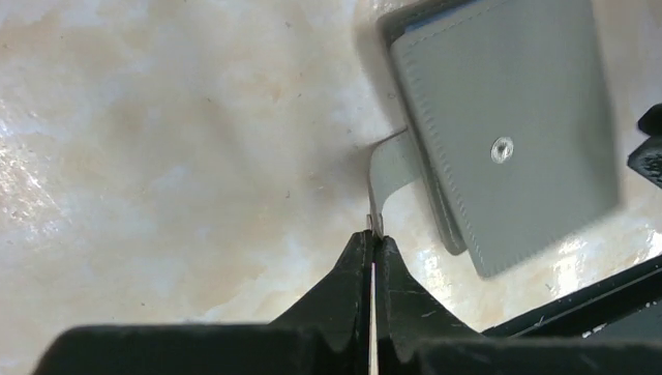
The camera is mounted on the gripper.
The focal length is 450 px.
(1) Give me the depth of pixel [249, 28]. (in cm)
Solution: Around 14.3 cm.
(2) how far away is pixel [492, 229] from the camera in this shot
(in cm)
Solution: I'd say 17.9 cm.
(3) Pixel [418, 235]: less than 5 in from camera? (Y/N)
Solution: N.
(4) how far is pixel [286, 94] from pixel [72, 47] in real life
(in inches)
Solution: Straight line: 2.5 in.
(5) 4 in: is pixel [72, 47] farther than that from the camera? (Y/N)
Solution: Y.
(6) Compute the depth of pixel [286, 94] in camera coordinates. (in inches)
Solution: 6.1 in, roughly.
